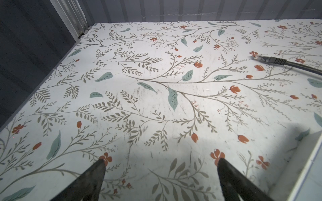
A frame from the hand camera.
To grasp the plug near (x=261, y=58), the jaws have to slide right.
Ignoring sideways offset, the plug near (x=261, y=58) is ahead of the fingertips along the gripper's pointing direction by 14.8 centimeters.
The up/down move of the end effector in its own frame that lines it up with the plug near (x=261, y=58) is 6.1 centimeters up.
